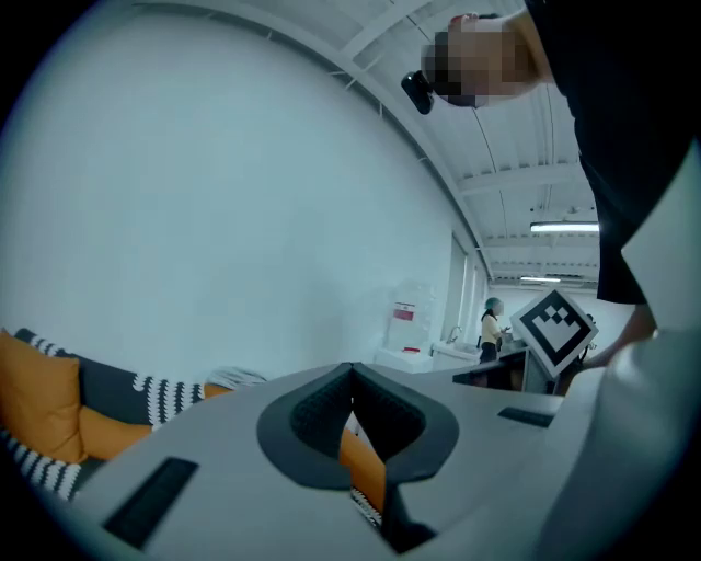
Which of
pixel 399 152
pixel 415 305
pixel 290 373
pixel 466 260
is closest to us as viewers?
pixel 290 373

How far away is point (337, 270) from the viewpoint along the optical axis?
0.86m

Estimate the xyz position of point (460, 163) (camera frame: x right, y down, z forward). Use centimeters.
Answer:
(132.5, -142.5, 152.1)

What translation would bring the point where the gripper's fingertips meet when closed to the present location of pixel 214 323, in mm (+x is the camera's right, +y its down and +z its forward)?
(-518, 104, 397)

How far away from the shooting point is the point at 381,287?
3.565ft

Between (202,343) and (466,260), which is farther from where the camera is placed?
(466,260)

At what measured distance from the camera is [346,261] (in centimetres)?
89.9

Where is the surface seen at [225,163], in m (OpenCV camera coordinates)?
(-0.516, -0.487, 0.495)

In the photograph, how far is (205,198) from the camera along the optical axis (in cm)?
46.9

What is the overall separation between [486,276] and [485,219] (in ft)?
8.71

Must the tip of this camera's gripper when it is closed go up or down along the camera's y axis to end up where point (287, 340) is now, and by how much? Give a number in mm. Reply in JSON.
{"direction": "down", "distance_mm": 210}

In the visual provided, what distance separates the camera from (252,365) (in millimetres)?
589

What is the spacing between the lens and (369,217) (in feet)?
3.31

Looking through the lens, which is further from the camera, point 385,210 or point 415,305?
point 385,210

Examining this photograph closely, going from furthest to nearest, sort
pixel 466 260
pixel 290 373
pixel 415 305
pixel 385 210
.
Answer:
pixel 466 260 > pixel 385 210 > pixel 415 305 > pixel 290 373

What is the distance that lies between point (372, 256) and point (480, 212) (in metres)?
2.52

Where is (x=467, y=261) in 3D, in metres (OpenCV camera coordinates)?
(2.530, -0.447, 3.142)

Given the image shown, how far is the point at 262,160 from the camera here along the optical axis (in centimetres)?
59.0

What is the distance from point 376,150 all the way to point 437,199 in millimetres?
1093

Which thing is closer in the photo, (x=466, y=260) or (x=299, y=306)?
(x=299, y=306)

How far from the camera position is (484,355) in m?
1.63

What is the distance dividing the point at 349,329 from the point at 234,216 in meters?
0.79

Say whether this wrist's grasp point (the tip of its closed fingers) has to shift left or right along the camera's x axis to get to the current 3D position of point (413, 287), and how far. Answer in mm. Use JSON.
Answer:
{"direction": "right", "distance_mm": 384}

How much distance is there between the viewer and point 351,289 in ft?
3.02

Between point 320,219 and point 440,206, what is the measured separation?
68.53 inches

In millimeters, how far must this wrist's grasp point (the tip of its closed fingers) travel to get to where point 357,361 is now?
961

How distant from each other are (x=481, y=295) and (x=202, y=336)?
520.5 cm
